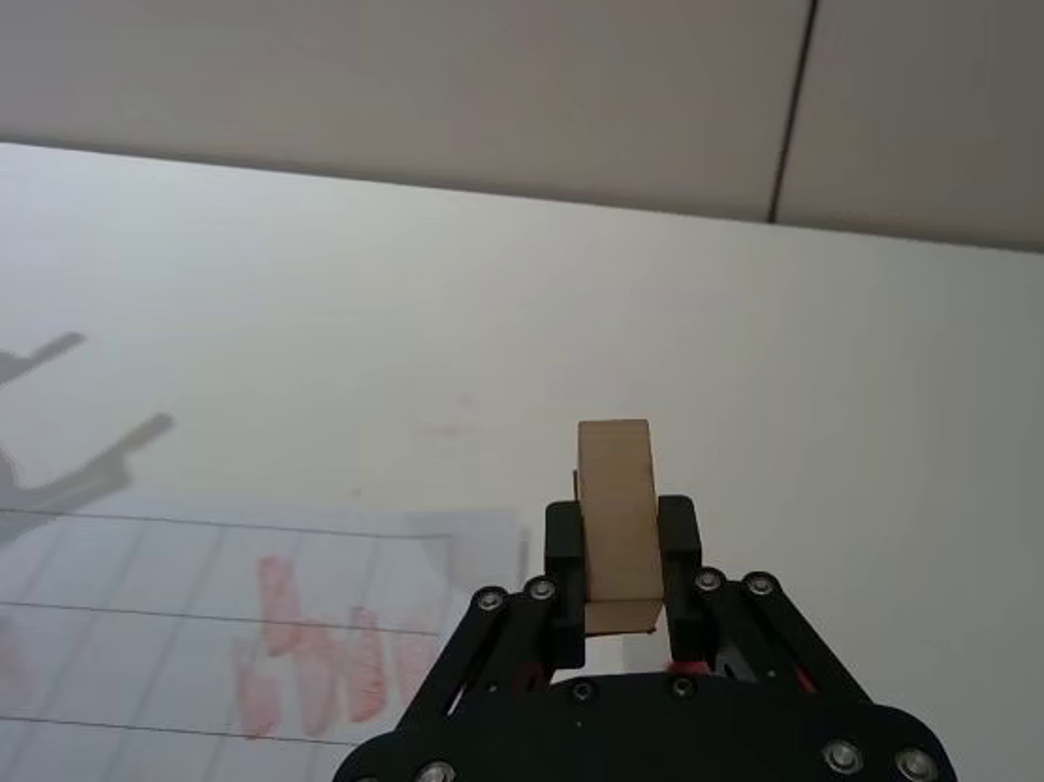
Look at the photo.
<question>need width of the stamp @ (616,517)
[meters] Tell me briefly.</question>
<answer>0.016 m, roughly.</answer>
<question>What's the end-to-end length of the stamp @ (616,517) (meters)? Tell me briefly.</question>
<answer>Maybe 0.047 m.</answer>
<question>Tell me the distance from the viewpoint to the stamp @ (616,517). [meters] Tell me briefly.</question>
<answer>Close to 0.163 m.</answer>
